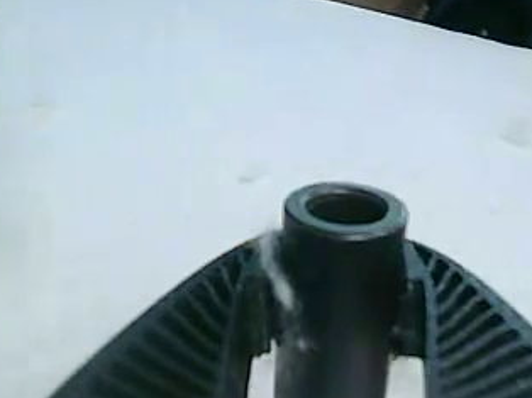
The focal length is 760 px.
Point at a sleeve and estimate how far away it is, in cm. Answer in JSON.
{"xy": [339, 309], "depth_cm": 11.8}
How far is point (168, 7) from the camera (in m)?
0.52
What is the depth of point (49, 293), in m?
0.29
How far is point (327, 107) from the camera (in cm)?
41.0
